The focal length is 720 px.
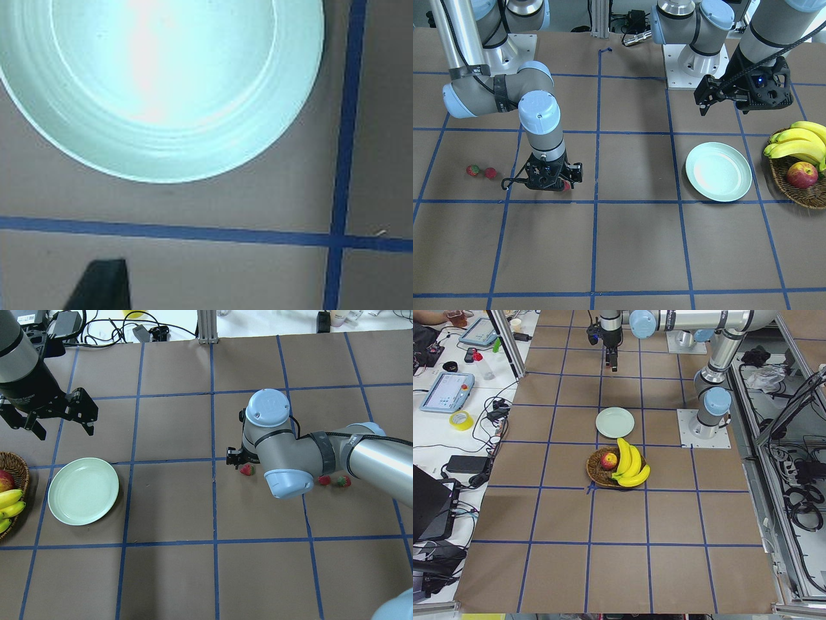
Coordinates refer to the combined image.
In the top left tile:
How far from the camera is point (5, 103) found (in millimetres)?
472

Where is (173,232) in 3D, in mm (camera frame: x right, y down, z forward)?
(-21, 52, 496)

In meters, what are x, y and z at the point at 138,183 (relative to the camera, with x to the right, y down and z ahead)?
(-0.044, 0.019, 0.484)

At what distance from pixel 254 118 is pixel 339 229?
10.3 cm

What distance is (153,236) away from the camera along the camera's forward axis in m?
0.498

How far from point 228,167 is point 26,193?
144mm

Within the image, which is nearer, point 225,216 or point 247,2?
point 247,2

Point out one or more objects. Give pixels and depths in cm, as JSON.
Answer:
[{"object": "pale mint-green plate", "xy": [155, 13], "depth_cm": 43.1}]

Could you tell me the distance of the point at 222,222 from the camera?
0.488m

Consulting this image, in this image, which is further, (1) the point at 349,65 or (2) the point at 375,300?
(2) the point at 375,300

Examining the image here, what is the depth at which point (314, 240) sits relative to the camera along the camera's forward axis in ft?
1.596

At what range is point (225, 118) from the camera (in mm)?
447

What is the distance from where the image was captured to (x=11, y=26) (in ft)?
1.417

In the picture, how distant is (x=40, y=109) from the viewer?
446 mm

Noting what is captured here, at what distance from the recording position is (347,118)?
17.71 inches

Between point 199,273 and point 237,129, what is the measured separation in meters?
0.118

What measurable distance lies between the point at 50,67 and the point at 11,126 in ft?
0.183

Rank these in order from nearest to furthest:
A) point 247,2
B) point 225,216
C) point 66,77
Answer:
1. point 247,2
2. point 66,77
3. point 225,216
